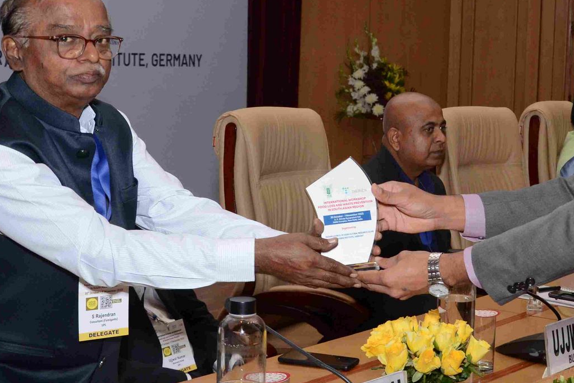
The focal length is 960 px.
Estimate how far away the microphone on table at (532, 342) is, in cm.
207.4
